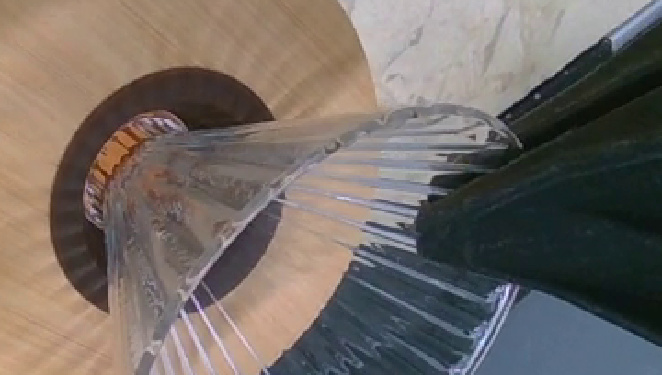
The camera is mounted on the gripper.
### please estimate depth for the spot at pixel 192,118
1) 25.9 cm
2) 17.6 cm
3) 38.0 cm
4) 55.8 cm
2) 17.6 cm

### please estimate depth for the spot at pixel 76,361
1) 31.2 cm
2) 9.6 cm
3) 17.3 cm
3) 17.3 cm

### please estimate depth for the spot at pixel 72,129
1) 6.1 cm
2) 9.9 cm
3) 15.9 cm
3) 15.9 cm

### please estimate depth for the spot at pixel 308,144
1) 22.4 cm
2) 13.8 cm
2) 13.8 cm

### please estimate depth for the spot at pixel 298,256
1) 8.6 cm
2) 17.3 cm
2) 17.3 cm

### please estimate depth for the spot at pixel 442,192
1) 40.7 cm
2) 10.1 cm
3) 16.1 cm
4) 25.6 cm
3) 16.1 cm

